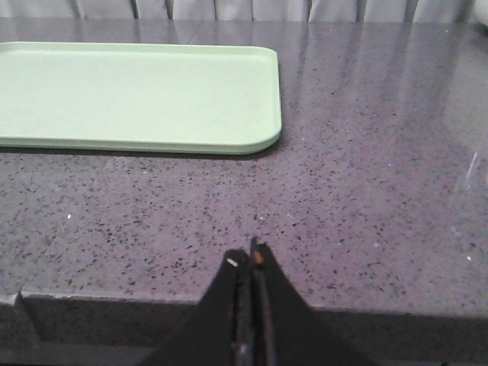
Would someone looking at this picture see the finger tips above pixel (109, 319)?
yes
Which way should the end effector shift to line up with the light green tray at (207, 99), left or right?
left
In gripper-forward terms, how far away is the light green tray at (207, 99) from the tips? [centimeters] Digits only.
28.0
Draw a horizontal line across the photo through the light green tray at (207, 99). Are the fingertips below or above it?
below
